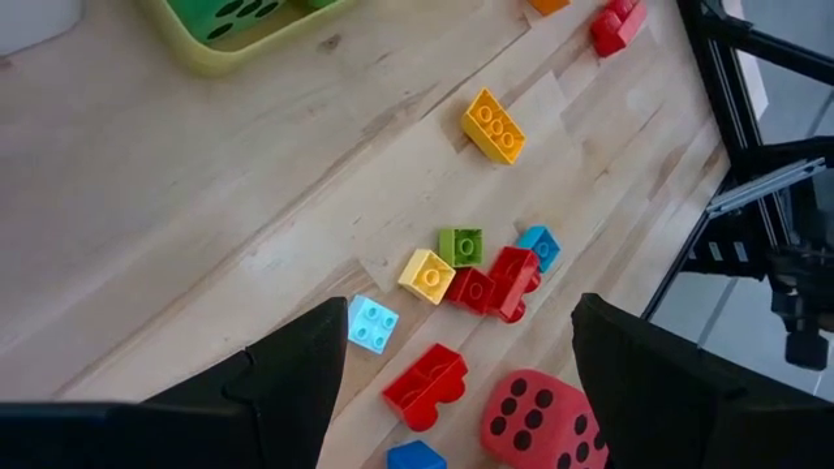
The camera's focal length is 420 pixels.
- What distance separates the yellow block @ (426, 275) from the camera?
- approximately 0.331 meters
- Along the gripper's pointing direction, would the light-blue block @ (372, 319) lie beyond a 0.09 meters advance? Answer yes or no.
- yes
- How far must the end effector travel sideways and vertically to aim directly at the light-blue block @ (372, 319)?
- left by 0.046 meters / down by 0.104 meters
